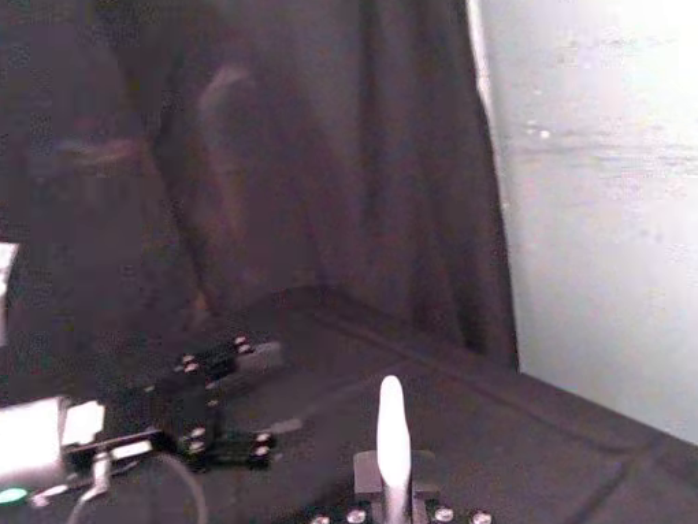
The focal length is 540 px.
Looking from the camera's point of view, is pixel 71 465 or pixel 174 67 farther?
pixel 174 67

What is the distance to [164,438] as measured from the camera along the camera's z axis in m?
0.36

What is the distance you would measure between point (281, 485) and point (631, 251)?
0.55 meters

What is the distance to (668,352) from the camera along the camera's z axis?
718mm

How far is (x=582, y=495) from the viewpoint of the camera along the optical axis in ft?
1.24

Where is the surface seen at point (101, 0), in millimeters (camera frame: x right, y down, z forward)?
(-309, -327, 676)

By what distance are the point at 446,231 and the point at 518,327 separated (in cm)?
22.1

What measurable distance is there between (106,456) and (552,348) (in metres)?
0.74

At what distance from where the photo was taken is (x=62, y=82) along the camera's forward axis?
0.68m

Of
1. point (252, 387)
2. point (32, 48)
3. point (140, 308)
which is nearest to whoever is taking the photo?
point (252, 387)

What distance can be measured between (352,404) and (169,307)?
392 millimetres

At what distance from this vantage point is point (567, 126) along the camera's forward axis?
736mm

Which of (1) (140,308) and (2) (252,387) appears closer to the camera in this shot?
(2) (252,387)

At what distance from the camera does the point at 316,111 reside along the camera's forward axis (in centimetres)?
81.1

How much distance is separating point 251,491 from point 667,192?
0.58 m

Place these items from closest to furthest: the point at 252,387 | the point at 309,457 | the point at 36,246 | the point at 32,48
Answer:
the point at 309,457, the point at 252,387, the point at 32,48, the point at 36,246

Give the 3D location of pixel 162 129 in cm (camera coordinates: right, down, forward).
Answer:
(-25.8, -18.3, 74.7)

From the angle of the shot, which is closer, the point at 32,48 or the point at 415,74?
the point at 32,48

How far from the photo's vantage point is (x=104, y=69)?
2.286 feet

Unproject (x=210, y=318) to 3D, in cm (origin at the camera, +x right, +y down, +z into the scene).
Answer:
(-21.6, 8.8, 84.3)

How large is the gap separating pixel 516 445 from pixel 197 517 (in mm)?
269

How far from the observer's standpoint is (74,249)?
738mm

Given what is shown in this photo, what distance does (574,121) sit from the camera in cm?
72.6
